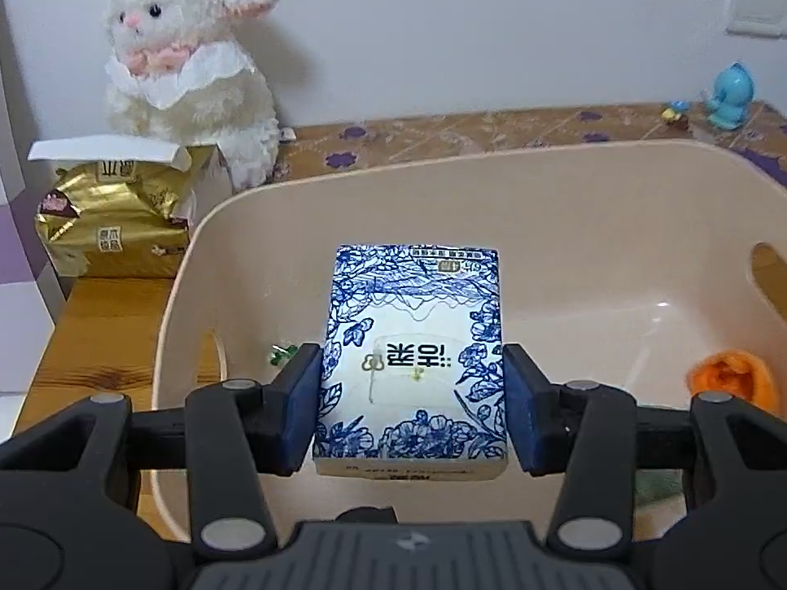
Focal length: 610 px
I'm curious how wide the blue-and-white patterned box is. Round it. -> Around 4cm.
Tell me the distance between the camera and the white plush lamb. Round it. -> Around 45cm.
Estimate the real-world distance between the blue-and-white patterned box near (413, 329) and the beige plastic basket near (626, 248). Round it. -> Around 25cm.
